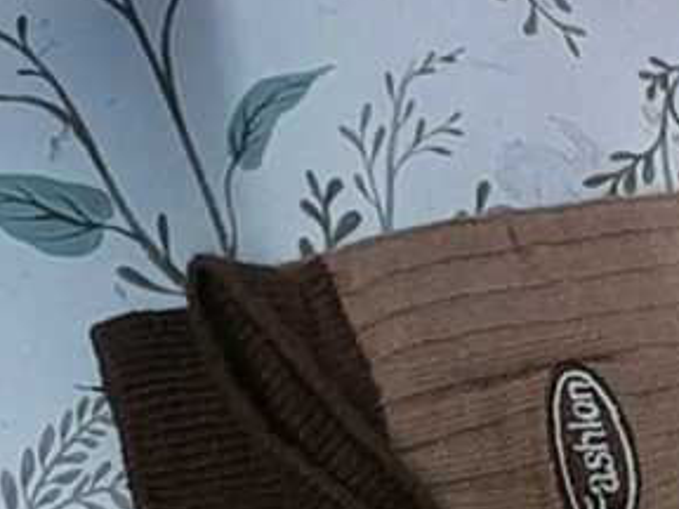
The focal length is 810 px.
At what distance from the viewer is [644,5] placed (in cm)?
16.9

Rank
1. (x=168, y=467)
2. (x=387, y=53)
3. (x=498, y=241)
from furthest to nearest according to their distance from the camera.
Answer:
(x=387, y=53), (x=498, y=241), (x=168, y=467)

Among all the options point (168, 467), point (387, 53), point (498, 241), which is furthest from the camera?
point (387, 53)

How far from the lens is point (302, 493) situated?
103 millimetres

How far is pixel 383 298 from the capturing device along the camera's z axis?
12.3cm

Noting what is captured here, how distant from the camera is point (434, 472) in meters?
0.108

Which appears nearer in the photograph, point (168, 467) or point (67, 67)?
point (168, 467)

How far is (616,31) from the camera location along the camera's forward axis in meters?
0.165

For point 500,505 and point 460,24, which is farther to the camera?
point 460,24

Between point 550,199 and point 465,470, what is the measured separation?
5.6 cm

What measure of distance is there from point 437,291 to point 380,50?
0.185 feet

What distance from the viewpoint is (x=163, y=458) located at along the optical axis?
4.21 inches

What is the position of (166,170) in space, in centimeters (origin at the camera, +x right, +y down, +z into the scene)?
(-3.1, -1.5, 13.9)

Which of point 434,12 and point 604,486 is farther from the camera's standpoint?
point 434,12

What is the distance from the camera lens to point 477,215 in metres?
0.140

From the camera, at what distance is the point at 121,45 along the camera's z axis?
152 mm

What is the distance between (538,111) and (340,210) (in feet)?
0.150

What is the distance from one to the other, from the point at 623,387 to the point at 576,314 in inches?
0.55

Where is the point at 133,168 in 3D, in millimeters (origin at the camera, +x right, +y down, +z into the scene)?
(-37, -15, 139)

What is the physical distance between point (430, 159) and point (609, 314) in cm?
4.3

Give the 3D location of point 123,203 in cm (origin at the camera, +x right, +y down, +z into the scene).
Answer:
(-3.7, -0.9, 13.5)

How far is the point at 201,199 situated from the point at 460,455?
6.2 cm

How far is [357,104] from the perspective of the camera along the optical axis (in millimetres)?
149
